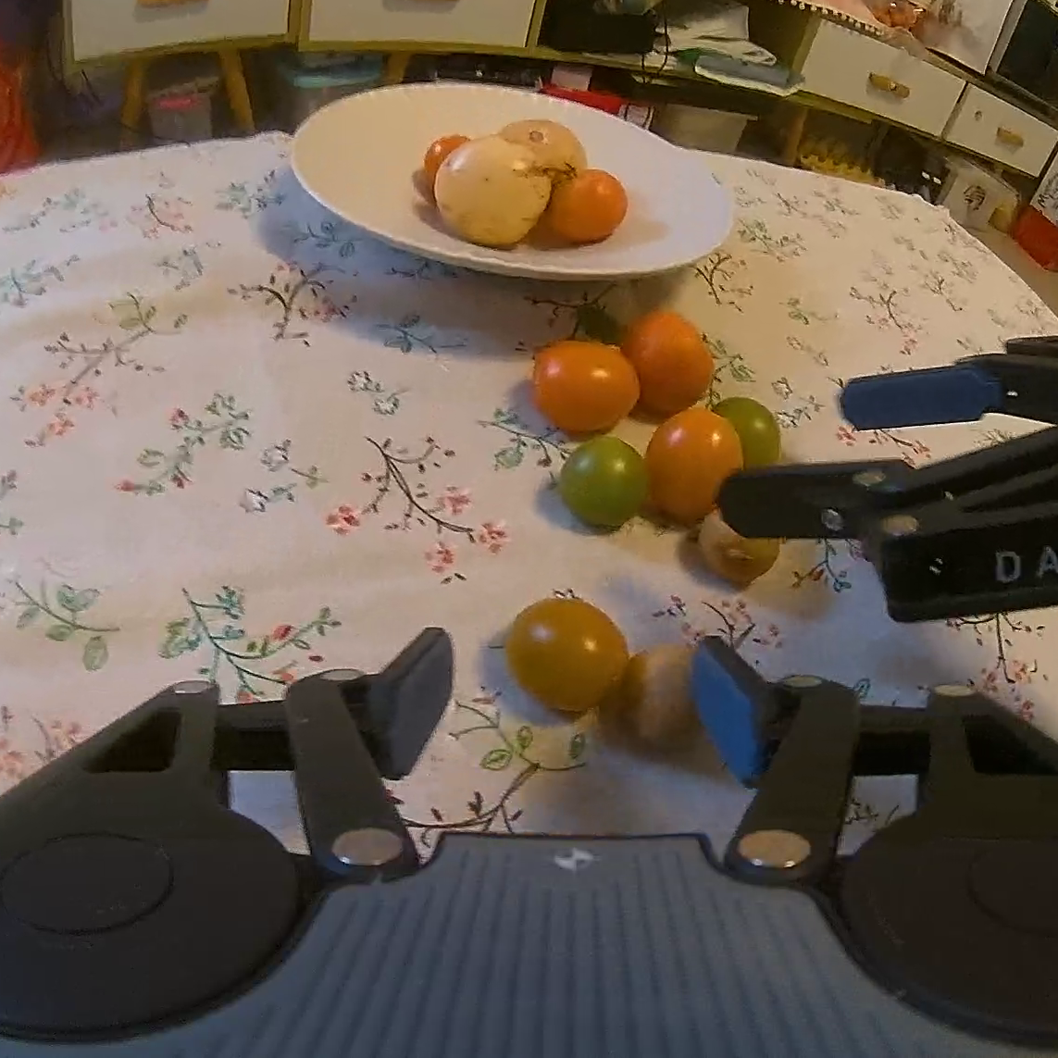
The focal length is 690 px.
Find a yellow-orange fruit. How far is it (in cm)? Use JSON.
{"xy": [566, 653], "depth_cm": 15.8}
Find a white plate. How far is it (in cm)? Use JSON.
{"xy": [372, 131], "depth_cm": 30.9}
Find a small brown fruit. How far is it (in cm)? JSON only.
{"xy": [661, 692], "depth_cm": 16.5}
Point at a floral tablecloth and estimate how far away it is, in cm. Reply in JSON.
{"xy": [130, 429], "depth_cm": 19.7}
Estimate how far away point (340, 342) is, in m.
0.248
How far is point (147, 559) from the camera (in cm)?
17.1
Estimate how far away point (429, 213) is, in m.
0.298
